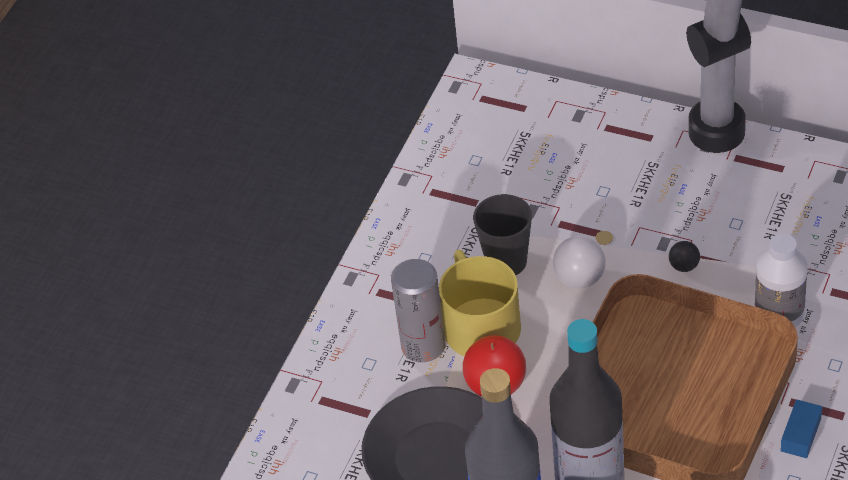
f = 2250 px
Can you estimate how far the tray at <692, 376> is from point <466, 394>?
0.26 meters.
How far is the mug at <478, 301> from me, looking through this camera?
2.69 meters.
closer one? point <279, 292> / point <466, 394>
Point <466, 394>.
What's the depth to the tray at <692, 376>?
2.59 meters.
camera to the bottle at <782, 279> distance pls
2.56 meters.
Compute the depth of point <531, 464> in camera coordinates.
2.30 meters.
